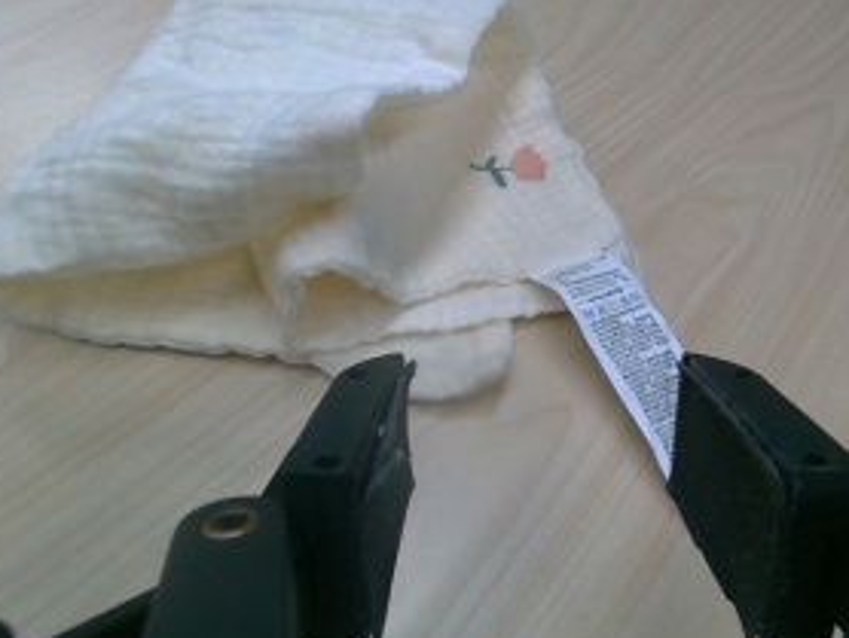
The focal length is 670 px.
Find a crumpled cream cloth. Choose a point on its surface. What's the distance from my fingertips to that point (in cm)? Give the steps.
Where the fingertips would meet: at (536, 407), depth ~ 11.4 cm
Crumpled cream cloth: at (276, 193), depth ~ 16.6 cm
Forward = object depth - fingertip depth = 16.6 - 11.4 = 5.2 cm
Right of the fingertips ~ -6.1 cm
Down from the fingertips ~ -5.0 cm
Distance = sqrt(forward**2 + right**2 + down**2) = sqrt(5.2**2 + (-6.1)**2 + (-5.0)**2) = 9.4 cm
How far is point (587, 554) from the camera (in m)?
0.178
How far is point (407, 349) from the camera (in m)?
0.206
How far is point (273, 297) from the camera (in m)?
0.184
